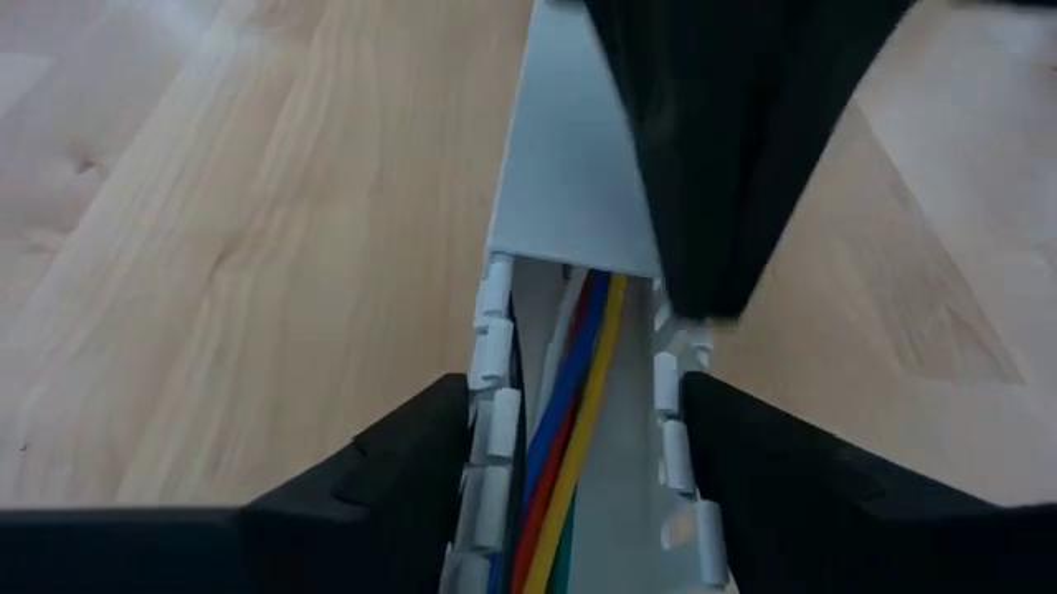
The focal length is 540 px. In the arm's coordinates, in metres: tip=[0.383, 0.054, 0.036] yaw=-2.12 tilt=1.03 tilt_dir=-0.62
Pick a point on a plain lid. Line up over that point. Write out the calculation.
Plain lid: pixel (568, 165)
Going straight down, the gripper lands at: (570, 425)
Gap right in the image ~ -0.003 m
Gap up in the image ~ 0.050 m
Image right, in the arm's axes = (cos(yaw), sin(yaw)) = (cos(-2.12), sin(-2.12)) = (-0.522, -0.853)
Image up, in the arm's axes = (-sin(yaw), cos(yaw)) = (0.853, -0.522)
Move = gap right * image right + gap up * image up = -0.003 * (-0.522, -0.853) + 0.050 * (0.853, -0.522) = (0.044, -0.024) m
Target = tip + move = (0.383, 0.054) + (0.044, -0.024) = (0.427, 0.030) m
Length of the move = sqrt(0.044**2 + (-0.024)**2) = 0.050 m
Lined up before moving (within 0.02 m)? 0.050 >= 0.02, so no
